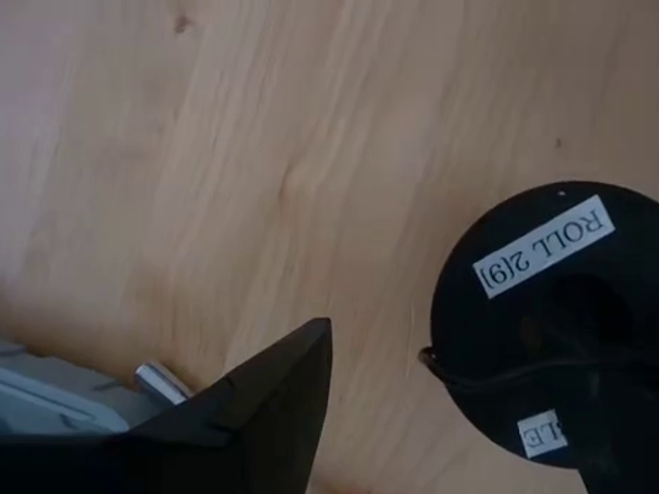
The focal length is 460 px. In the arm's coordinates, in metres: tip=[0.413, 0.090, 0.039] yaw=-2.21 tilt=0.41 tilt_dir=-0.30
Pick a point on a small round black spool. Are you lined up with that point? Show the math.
Small round black spool: pixel (632, 293)
Where the gripper would land: (439, 341)
Error right in the picture: about 0.042 m
Error up in the picture: about 0.011 m
Picture right, in the arm's axes = (cos(yaw), sin(yaw)) = (cos(-2.21), sin(-2.21)) = (-0.597, -0.803)
Picture up, in the arm's axes = (-sin(yaw), cos(yaw)) = (0.803, -0.597)
Move = error right * picture right + error up * picture up = 0.042 * (-0.597, -0.803) + 0.011 * (0.803, -0.597) = (-0.016, -0.040) m
Goal = tip + move = (0.413, 0.090) + (-0.016, -0.040) = (0.397, 0.050) m
Distance to move = sqrt((-0.016)^2 + (-0.040)^2) = 0.043 m
Lined up (within 0.02 m)? 0.043 >= 0.02, so no
